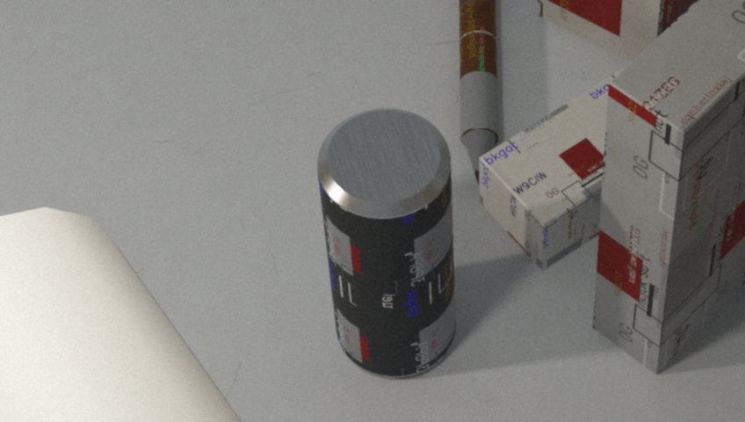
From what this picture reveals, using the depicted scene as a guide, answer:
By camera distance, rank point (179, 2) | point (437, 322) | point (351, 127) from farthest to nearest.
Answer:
point (179, 2)
point (437, 322)
point (351, 127)

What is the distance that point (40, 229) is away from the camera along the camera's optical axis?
63.4 cm

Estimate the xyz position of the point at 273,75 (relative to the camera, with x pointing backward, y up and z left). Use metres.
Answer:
(-1.090, 0.065, 0.048)

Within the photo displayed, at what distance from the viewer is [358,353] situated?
983 millimetres

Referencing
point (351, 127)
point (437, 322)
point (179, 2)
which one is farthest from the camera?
point (179, 2)

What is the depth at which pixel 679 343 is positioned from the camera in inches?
38.87

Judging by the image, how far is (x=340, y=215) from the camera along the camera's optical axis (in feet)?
2.938

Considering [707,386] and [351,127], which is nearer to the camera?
[351,127]

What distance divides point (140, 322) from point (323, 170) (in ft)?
0.913

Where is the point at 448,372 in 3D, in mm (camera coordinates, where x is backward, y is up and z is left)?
(-994, -71, -33)

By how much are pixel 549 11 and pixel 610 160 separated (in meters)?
0.216

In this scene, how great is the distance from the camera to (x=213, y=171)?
1060 millimetres

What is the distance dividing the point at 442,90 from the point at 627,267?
0.579 ft

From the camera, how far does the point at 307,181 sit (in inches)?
41.50

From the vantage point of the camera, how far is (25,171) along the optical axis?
3.494 feet

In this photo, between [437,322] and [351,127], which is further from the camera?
[437,322]

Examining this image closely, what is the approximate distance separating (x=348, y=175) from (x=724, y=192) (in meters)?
0.154

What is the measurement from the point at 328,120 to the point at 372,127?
17.1cm

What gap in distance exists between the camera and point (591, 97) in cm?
102.8

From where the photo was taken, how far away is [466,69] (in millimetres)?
1066

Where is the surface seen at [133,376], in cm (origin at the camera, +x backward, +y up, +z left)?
(-60.5, -4.4, 6.4)

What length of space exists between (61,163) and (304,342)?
15.4 centimetres
